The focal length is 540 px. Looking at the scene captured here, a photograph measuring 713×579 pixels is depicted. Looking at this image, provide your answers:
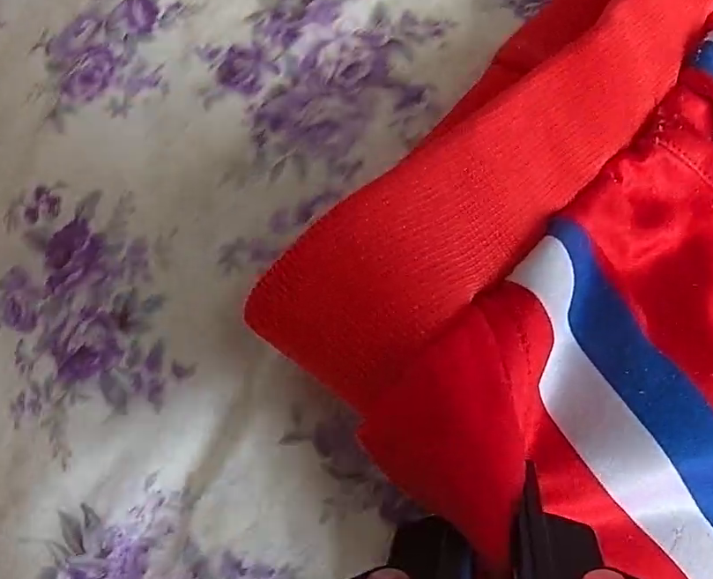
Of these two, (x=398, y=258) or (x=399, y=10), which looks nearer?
(x=398, y=258)

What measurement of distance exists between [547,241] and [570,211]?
0.013 meters

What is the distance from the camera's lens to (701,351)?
12.7 cm

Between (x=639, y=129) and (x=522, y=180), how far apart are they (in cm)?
4.8

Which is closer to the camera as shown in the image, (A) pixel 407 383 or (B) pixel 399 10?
(A) pixel 407 383

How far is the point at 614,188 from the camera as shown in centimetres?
13.8

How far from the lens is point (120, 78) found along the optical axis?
145mm

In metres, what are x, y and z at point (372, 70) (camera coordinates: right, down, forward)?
(0.002, -0.066, 0.155)

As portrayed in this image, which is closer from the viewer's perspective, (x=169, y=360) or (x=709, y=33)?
(x=169, y=360)

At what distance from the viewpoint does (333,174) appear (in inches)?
5.76

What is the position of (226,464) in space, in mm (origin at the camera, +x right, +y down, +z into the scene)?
(-33, 41, 124)

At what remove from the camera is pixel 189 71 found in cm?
14.9

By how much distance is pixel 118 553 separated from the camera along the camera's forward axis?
0.115 meters

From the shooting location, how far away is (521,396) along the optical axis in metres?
0.117

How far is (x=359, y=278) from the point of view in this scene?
0.121 m

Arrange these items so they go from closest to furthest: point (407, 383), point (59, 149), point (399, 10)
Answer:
point (407, 383) < point (59, 149) < point (399, 10)

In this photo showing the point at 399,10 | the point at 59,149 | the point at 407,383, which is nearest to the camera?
the point at 407,383

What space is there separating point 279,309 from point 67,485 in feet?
0.235

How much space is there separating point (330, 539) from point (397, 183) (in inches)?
3.39

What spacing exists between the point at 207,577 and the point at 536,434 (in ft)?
0.292

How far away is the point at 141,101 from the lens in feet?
0.474

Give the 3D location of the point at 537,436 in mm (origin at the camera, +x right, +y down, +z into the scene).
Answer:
(42, 35, 121)

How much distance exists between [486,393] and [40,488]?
114 millimetres
